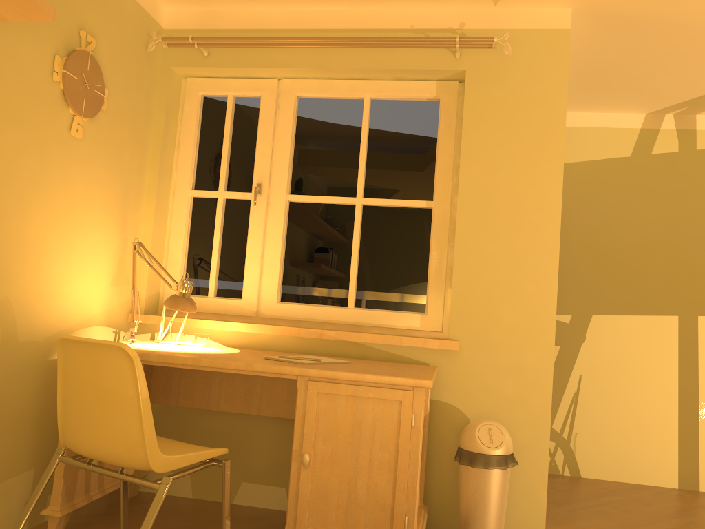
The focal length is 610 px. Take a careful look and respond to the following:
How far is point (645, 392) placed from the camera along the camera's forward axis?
3.90 metres

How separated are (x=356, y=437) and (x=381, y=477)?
15 cm

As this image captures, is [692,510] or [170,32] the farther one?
[692,510]

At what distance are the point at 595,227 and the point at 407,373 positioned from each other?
7.83 ft

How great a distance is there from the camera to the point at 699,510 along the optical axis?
3355 mm

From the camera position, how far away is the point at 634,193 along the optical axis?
4.02m

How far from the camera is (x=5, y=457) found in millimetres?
2201

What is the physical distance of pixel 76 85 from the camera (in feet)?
7.96

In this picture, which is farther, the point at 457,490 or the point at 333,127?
the point at 333,127

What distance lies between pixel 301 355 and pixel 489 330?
85 centimetres

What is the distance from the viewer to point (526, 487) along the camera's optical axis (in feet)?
8.67

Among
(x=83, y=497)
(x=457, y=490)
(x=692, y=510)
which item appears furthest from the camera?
(x=692, y=510)

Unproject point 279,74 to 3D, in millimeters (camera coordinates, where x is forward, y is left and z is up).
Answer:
(3092, 371, 964)

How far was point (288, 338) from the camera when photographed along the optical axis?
2.88m

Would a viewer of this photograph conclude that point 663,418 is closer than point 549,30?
No

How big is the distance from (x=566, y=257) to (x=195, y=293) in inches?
95.3

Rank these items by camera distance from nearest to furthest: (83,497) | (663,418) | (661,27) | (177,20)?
(83,497), (661,27), (177,20), (663,418)

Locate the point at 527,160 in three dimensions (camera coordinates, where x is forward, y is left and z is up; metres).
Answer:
(2.77, -0.79, 0.47)

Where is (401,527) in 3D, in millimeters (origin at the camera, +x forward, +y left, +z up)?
(2042, -165, -881)

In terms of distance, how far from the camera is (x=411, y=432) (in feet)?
6.81

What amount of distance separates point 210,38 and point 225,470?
1.97 metres

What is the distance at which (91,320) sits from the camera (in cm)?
267

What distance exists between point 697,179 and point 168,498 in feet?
12.1
